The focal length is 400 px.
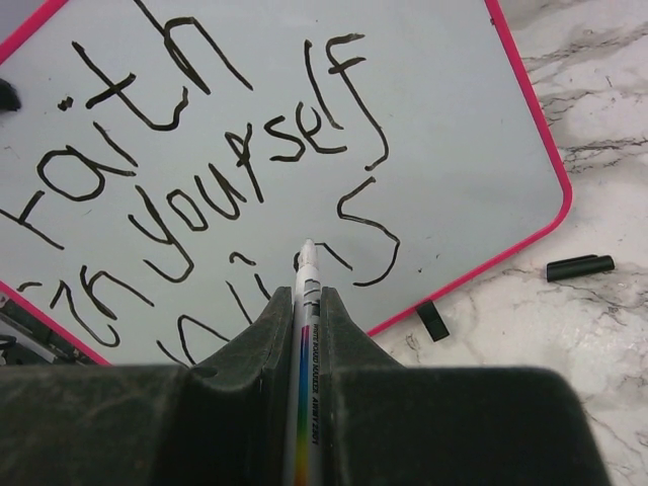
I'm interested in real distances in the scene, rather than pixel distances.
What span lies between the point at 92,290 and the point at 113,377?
28.6 centimetres

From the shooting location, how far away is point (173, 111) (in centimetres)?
22.7

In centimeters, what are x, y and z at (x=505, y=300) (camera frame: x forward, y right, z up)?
(29.1, 13.2, -4.0)

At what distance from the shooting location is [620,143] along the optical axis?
29.2 cm

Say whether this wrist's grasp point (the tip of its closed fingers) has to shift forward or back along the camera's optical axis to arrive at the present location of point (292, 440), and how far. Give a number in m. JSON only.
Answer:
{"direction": "back", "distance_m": 0.060}

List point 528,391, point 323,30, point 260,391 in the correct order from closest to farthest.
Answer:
point 528,391, point 260,391, point 323,30

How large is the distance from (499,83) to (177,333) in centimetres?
26.3

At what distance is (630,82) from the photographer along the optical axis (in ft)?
0.991

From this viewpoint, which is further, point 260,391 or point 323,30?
point 323,30

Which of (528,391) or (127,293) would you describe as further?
(127,293)

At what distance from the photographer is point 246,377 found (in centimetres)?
7.0

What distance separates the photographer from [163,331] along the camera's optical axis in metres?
0.283

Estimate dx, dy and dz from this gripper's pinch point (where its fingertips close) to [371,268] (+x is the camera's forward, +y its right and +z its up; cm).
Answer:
(12.4, 3.6, 0.4)

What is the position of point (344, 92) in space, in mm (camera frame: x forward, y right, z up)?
(224, 10, 86)

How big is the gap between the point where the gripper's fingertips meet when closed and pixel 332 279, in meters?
0.127

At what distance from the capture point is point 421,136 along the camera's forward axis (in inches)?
9.37

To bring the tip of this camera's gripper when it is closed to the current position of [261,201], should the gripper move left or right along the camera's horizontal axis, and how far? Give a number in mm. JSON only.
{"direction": "left", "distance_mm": 35}

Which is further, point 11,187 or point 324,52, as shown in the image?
point 11,187

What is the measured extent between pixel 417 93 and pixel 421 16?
0.039 m

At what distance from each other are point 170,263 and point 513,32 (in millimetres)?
354

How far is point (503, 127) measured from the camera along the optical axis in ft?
0.772

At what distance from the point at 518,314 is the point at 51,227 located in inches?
12.91

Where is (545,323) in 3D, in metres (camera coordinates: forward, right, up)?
(0.277, 0.153, -0.055)

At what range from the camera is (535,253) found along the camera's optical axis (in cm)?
29.3

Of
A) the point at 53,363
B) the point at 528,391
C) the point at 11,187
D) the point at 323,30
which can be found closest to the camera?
the point at 528,391

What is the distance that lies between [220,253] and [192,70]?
4.52 inches

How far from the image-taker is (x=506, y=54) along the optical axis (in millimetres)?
214
